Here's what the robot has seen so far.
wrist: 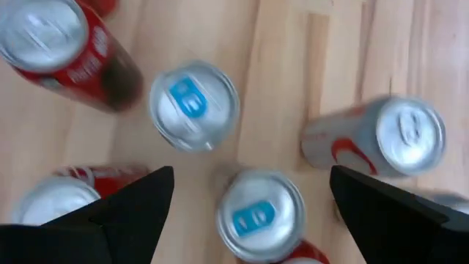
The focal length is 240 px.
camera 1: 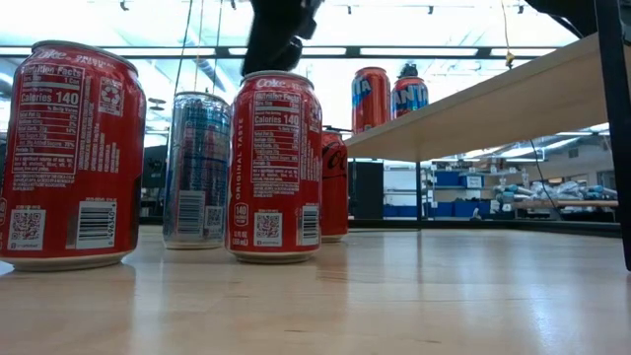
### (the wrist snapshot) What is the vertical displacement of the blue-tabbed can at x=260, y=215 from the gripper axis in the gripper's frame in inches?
down: 1.4 inches

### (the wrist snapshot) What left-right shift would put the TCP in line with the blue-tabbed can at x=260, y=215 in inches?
right: 0.2 inches

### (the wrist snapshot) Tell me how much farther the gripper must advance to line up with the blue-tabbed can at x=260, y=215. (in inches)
0.6 inches

